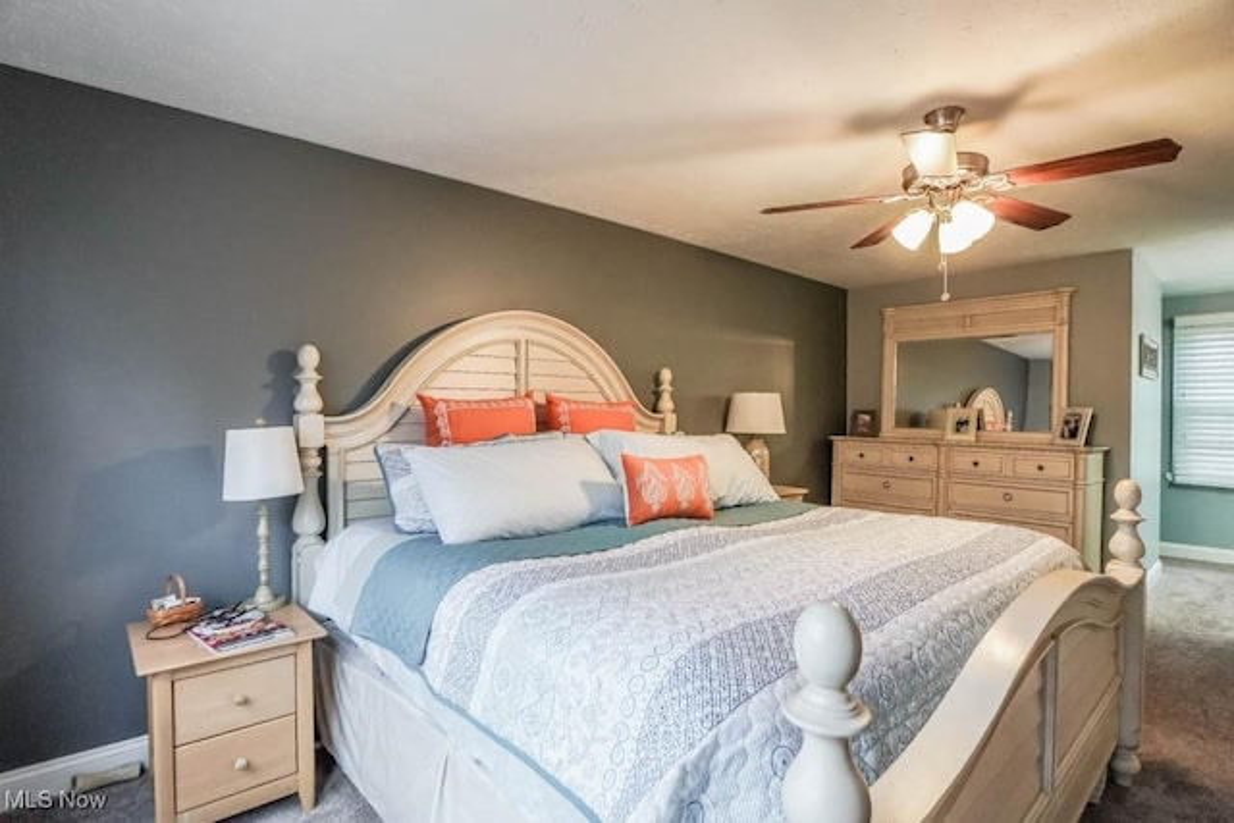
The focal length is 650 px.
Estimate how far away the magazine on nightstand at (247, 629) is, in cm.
203.1
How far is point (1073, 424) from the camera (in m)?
4.100
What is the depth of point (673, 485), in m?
2.506
